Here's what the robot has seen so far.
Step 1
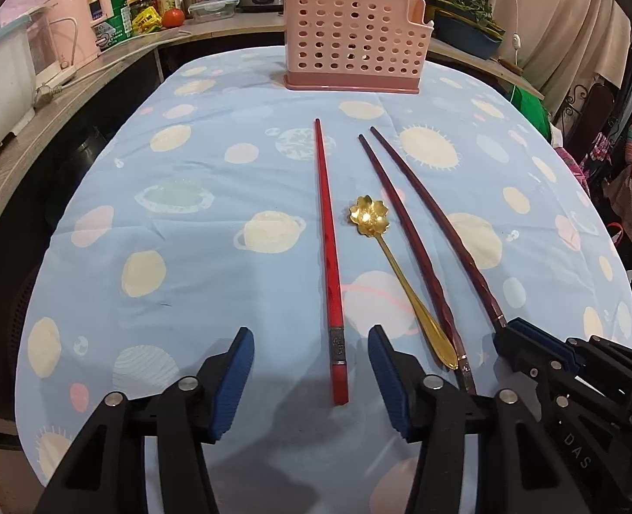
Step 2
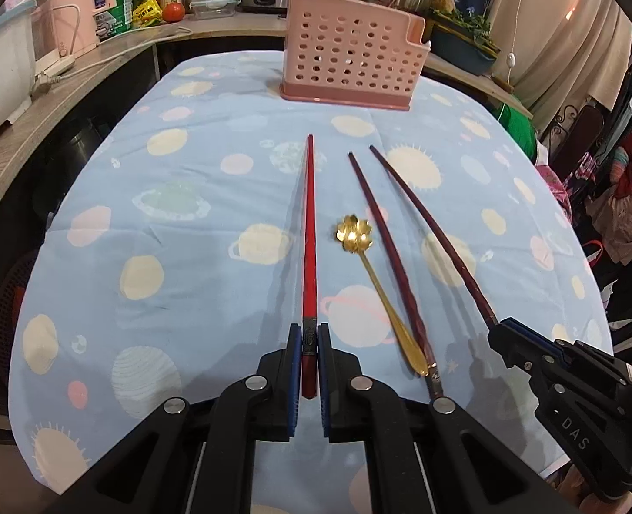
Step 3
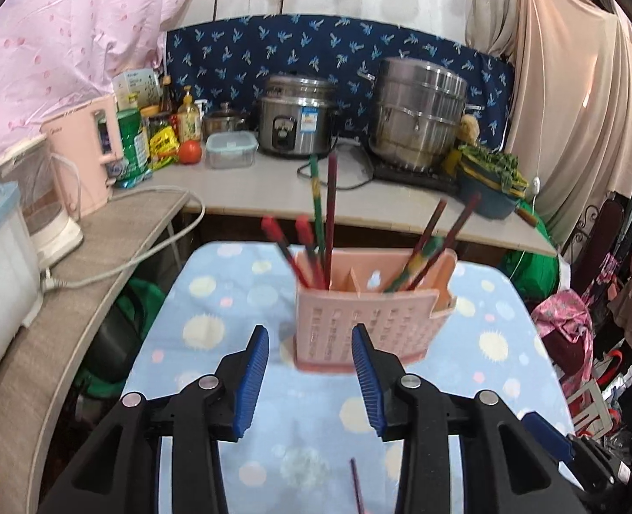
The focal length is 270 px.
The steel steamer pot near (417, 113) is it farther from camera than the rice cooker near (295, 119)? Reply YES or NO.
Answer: NO.
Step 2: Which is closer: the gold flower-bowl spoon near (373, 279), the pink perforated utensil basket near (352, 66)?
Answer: The gold flower-bowl spoon.
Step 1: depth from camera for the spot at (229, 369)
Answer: About 0.083 meters.
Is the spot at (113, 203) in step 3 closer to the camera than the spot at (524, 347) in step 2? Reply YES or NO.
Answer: NO.
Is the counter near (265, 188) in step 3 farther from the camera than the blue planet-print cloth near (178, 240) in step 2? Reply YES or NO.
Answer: YES.
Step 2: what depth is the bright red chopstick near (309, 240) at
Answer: About 0.185 meters.
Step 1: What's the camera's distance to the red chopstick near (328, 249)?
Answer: About 0.160 meters.
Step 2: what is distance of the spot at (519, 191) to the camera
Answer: About 0.281 meters.
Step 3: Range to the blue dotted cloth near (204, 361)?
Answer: About 0.308 meters.
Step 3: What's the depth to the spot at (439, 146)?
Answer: About 0.659 meters.
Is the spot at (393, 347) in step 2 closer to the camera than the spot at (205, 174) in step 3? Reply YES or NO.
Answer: YES.
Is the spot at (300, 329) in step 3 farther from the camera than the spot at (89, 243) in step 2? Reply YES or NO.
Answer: YES.
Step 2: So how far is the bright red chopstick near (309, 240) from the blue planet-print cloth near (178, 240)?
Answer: About 0.094 meters.
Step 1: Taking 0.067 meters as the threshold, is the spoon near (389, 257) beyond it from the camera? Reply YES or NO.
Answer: YES.
